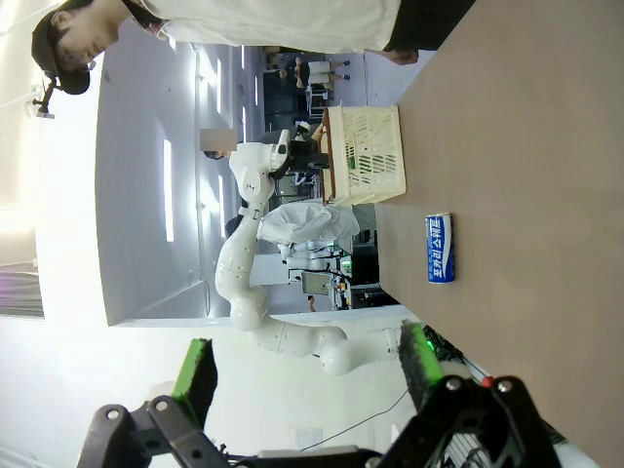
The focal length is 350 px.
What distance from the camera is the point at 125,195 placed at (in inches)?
99.11

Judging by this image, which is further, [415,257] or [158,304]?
[158,304]

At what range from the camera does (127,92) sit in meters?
2.46

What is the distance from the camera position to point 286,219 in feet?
6.97

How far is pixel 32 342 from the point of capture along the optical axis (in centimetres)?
210.9

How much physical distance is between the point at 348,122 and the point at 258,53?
253.63 inches

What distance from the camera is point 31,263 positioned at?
2.22 meters

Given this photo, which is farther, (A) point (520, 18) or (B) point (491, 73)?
(B) point (491, 73)

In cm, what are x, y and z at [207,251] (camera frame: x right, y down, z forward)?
(-134.6, 13.1, 435.4)

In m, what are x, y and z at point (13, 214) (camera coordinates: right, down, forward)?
(-2.624, -0.236, 2.252)

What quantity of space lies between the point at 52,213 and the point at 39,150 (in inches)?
19.70

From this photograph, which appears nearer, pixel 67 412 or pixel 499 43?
pixel 499 43

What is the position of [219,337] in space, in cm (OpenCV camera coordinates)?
(-57.7, 60.9, 208.4)

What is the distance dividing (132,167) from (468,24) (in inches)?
109.82

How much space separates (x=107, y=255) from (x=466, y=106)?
8.109 ft

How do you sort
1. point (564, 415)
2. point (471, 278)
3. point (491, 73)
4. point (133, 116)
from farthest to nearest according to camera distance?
point (133, 116)
point (471, 278)
point (491, 73)
point (564, 415)

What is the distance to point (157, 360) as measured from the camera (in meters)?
2.11

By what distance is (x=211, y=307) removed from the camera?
170.02 inches

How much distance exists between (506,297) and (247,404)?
2077 millimetres

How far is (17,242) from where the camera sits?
2.26 metres

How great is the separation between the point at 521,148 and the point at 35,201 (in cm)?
286.5

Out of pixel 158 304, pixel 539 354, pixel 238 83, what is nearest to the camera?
pixel 539 354

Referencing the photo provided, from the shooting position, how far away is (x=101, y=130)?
7.011 feet
